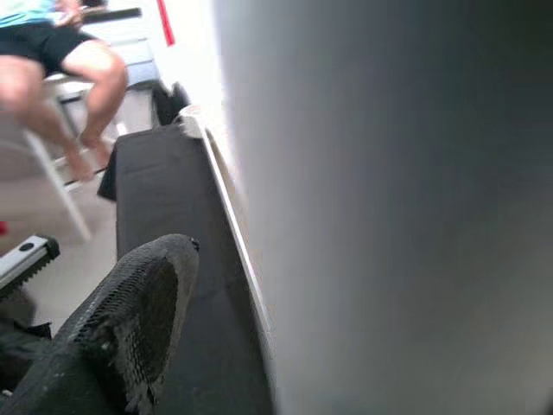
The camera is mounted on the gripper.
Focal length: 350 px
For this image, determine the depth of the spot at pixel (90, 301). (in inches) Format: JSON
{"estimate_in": 2.5}
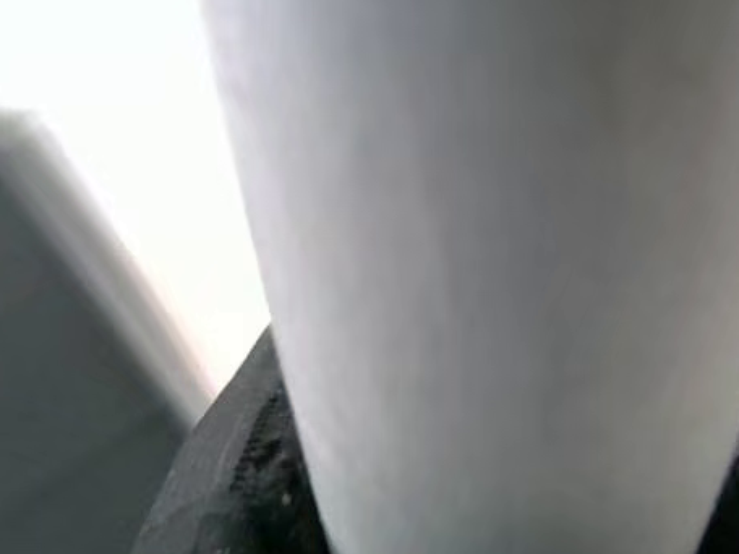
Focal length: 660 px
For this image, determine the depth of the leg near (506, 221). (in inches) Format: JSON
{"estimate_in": 1.8}
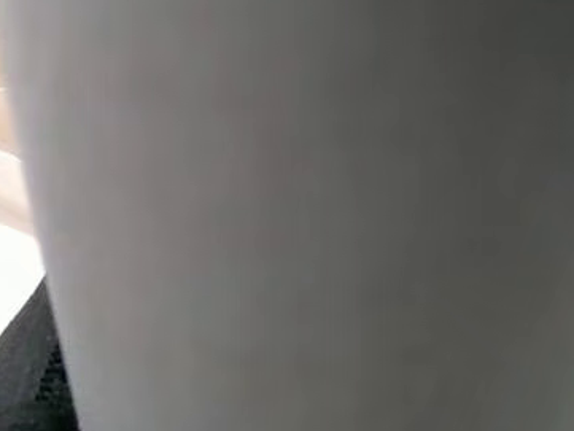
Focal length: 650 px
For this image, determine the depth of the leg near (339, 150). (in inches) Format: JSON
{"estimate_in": 1.9}
